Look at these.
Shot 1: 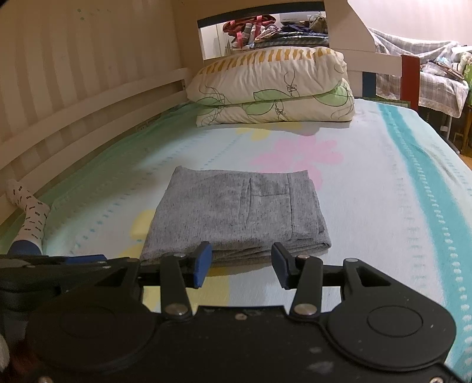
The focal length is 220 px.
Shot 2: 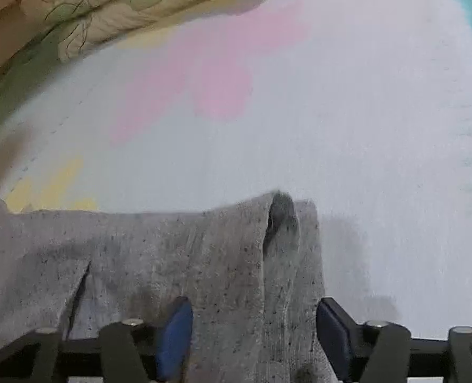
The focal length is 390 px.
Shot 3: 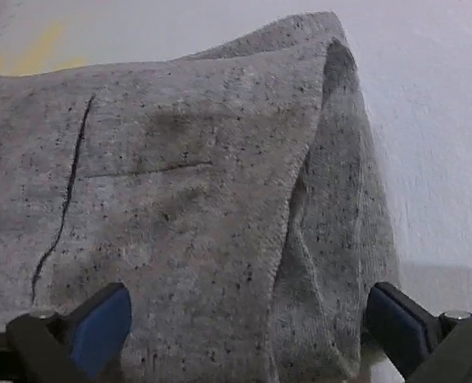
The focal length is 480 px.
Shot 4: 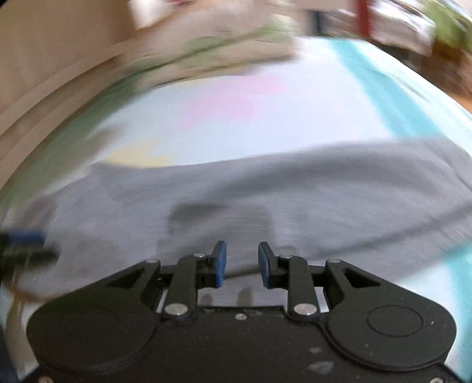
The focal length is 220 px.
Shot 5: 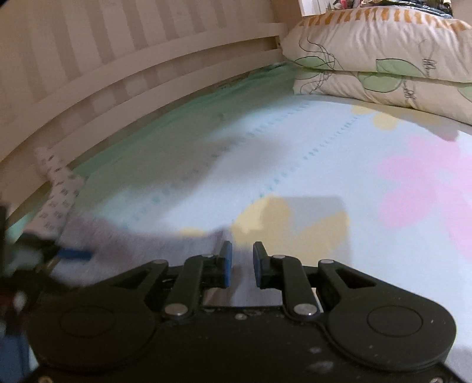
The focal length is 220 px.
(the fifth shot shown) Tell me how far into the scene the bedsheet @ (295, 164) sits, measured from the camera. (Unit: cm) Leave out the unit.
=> 31.7
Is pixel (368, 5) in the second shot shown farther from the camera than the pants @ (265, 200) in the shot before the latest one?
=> Yep.
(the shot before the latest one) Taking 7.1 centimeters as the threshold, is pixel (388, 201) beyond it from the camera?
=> Yep.
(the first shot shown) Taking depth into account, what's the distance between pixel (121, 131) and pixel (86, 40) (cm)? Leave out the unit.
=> 51.1
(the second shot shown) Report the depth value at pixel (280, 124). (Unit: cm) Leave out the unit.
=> 32.6
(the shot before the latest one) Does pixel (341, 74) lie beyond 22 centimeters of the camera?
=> Yep.
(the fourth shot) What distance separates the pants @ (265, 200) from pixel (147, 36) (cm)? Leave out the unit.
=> 78.4
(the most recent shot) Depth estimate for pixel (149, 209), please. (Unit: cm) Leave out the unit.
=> 32.2
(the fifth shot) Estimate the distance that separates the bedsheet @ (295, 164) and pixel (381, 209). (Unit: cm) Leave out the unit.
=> 14.5
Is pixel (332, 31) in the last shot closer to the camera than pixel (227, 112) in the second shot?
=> Nope.
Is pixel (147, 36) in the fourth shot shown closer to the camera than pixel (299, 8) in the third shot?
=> Nope.
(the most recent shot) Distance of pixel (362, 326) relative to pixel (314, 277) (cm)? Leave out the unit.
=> 3.9
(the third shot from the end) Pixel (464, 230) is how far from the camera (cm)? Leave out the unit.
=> 17.5
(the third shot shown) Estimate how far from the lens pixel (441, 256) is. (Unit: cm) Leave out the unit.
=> 17.4
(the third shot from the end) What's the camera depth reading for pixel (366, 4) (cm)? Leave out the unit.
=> 26.4
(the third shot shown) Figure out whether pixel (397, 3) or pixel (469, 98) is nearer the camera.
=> pixel (469, 98)
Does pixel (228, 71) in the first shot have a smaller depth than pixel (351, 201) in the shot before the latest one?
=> Nope.
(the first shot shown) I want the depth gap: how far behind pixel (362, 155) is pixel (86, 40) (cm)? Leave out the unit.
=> 9.3
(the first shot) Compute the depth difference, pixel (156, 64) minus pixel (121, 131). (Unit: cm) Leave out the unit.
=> 14.4
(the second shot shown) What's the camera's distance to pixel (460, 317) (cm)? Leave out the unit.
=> 16.3
